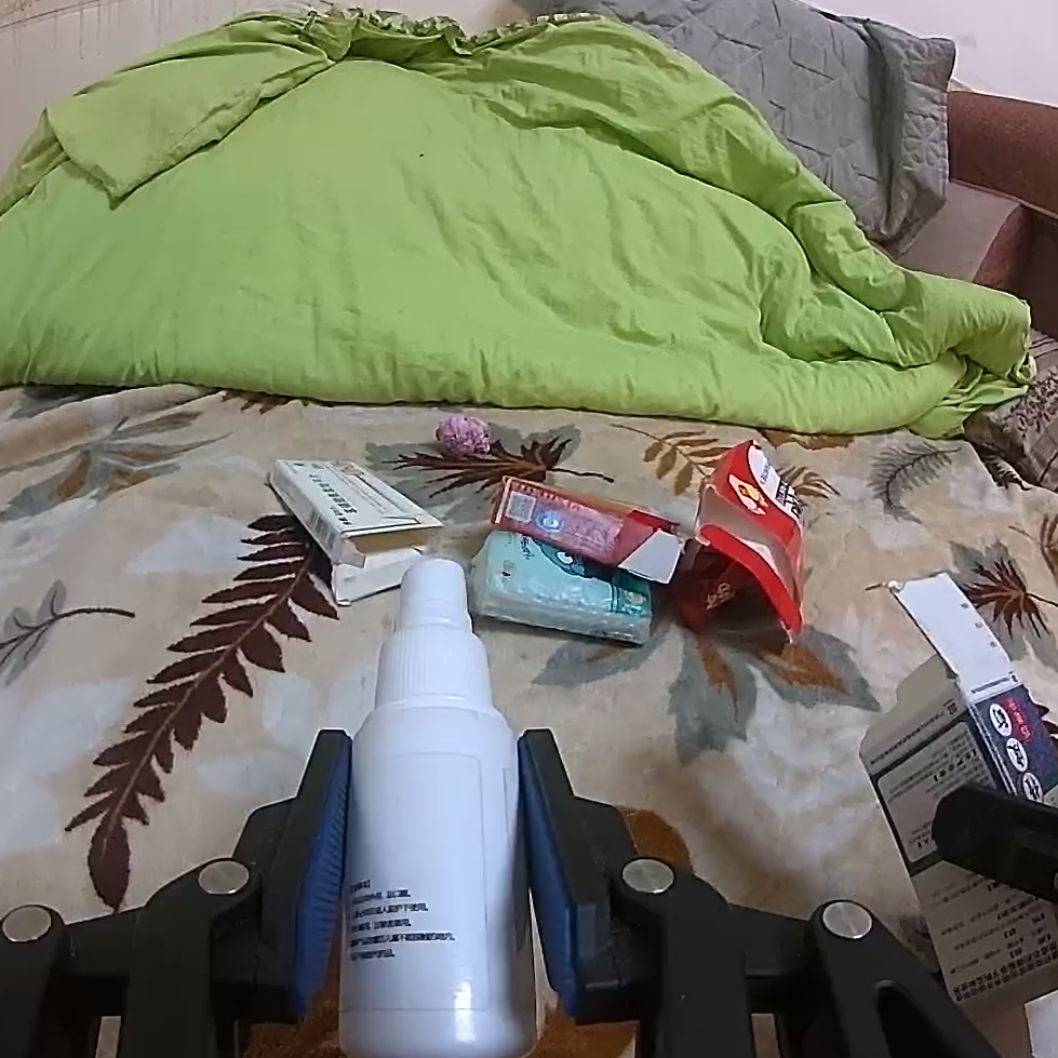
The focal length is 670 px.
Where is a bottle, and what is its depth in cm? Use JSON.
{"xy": [438, 982], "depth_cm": 8.2}
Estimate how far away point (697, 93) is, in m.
0.57
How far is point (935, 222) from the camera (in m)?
0.70
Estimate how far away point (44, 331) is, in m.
0.44
